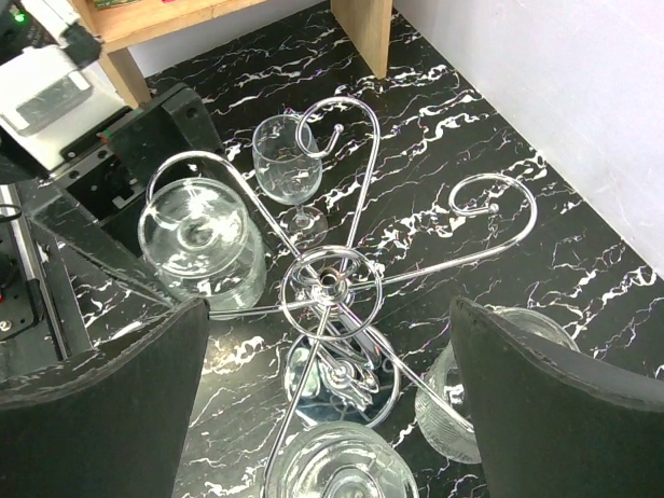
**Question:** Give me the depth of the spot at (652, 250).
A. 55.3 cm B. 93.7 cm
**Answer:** A.

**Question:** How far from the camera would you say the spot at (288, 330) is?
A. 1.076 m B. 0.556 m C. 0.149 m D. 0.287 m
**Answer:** B.

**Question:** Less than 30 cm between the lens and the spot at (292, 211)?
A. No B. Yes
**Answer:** A.

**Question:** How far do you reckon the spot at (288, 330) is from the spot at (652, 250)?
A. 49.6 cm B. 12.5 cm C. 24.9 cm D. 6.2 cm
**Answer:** A.

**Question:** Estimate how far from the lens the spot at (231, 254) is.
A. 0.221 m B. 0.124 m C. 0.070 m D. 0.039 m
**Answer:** A.

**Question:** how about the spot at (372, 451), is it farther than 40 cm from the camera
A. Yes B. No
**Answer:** B.

